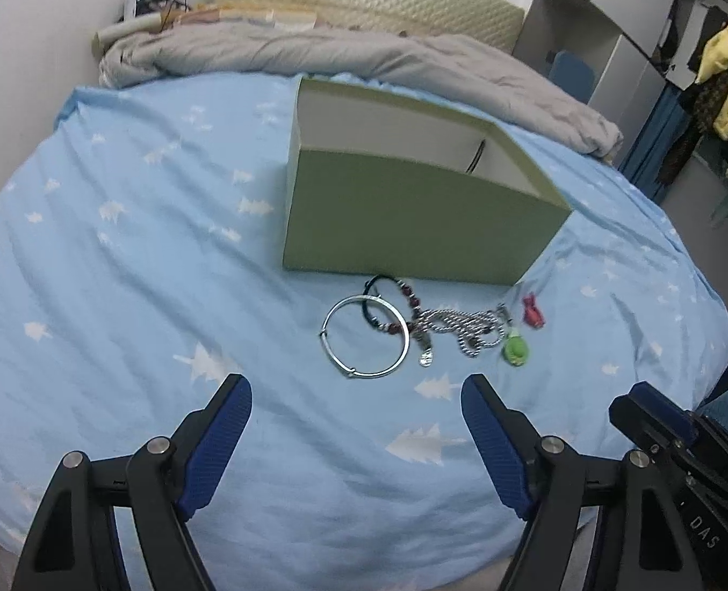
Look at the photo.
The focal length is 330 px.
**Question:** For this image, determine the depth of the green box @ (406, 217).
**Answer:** 9.5 inches.

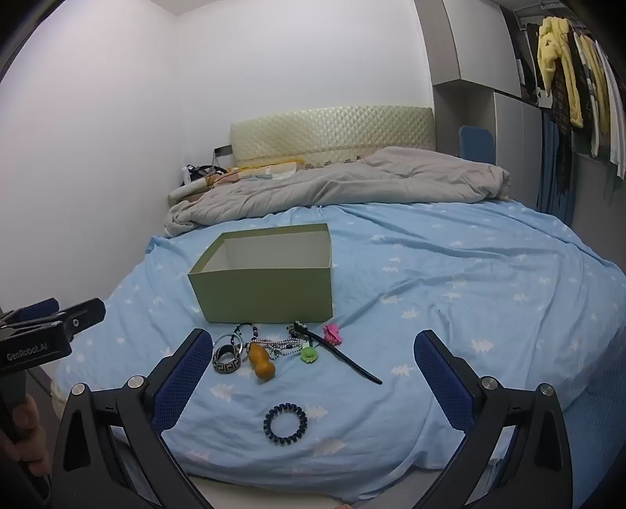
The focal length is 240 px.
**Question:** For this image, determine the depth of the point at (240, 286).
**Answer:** 14.9 inches.

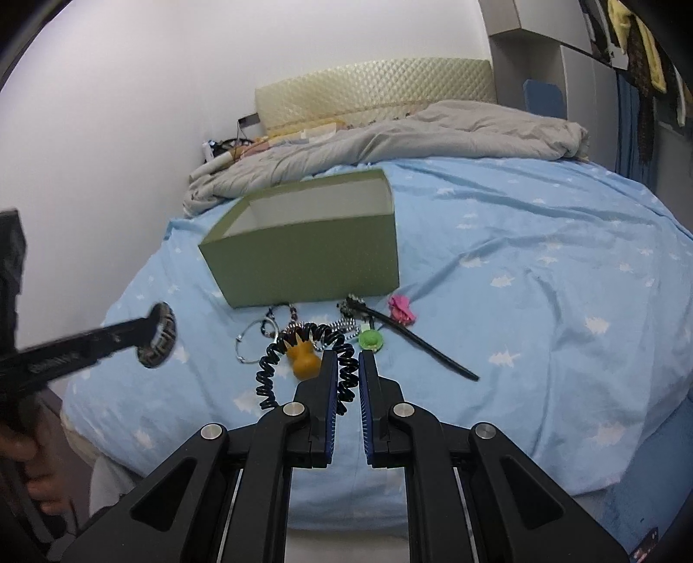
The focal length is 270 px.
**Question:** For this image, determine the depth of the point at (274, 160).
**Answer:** 37.9 inches.

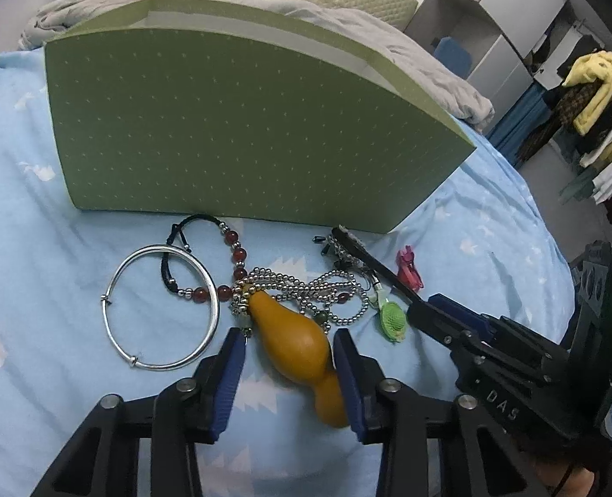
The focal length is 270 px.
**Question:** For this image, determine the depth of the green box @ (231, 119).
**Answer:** 4.3 inches.

